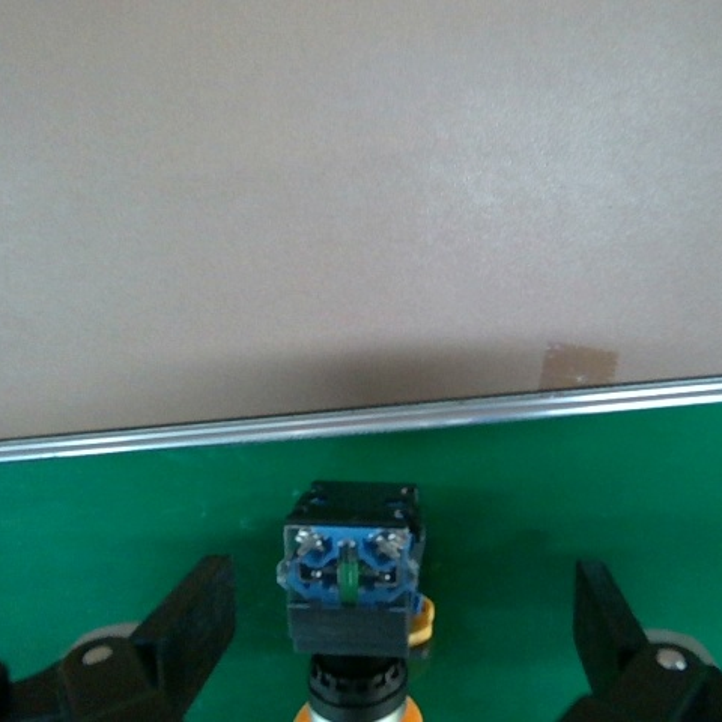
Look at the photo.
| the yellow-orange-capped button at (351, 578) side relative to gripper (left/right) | left |
